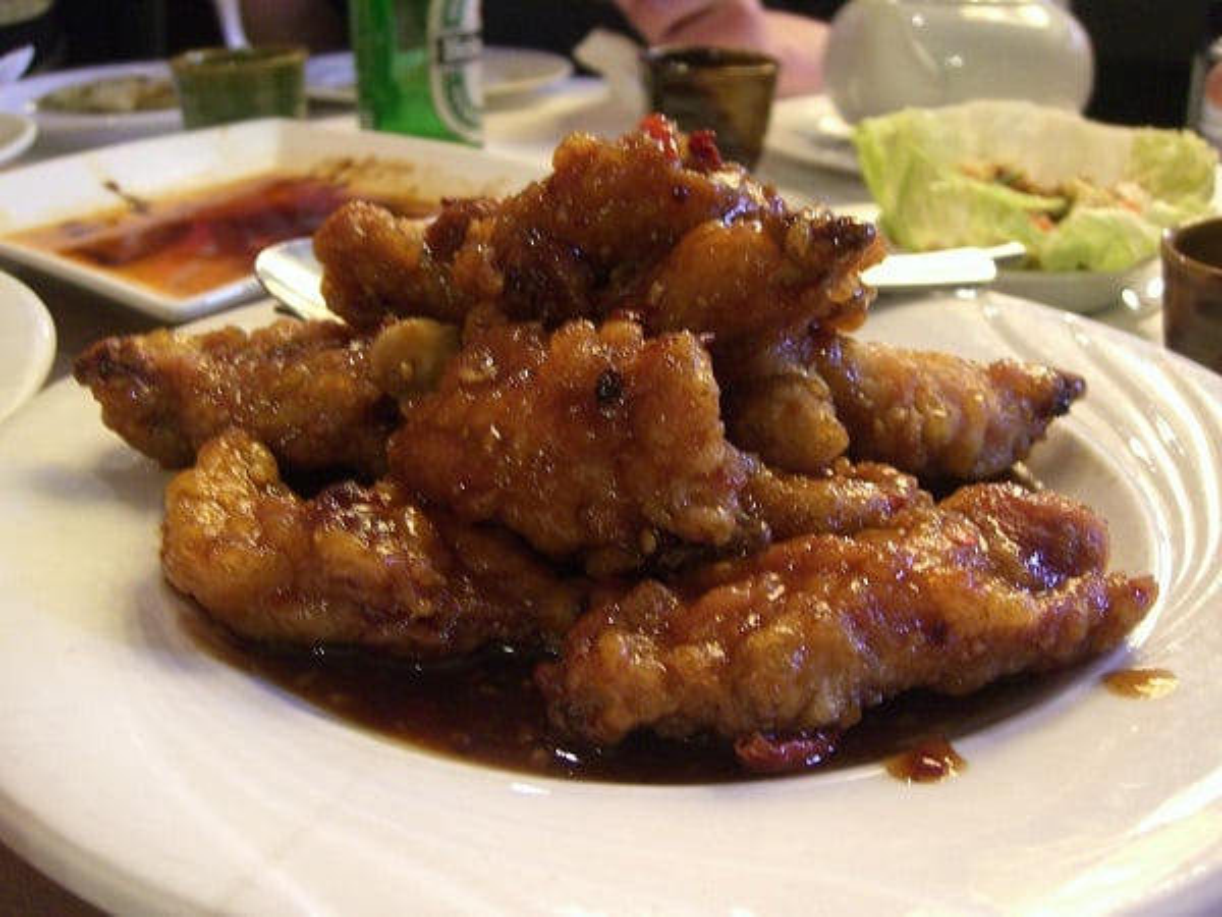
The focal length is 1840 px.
(1) The white plate near (x=1072, y=284) and the small brown cup near (x=241, y=84): distance (meters)? Digits only.
Solution: 0.399
(2) how far is it the bowl of lettuce near (x=1033, y=190) to the spot at (x=618, y=172)
Report lengths in meters. Digits only.
Solution: 0.298
(3) I'd like the distance from the camera to the small brown cup near (x=241, y=84). Report lengths in meters. Digits only.
Solution: 0.833
(4) The bowl of lettuce nearer to the lens than the spot at (x=618, y=172)?
Solution: no
(5) The spot at (x=620, y=646) from the spot at (x=371, y=702), distance (meters)? Digits only.
Solution: 0.063
(6) Let me know the depth of the spot at (x=620, y=646). Report lengths in meters. Digits only.
Solution: 0.423
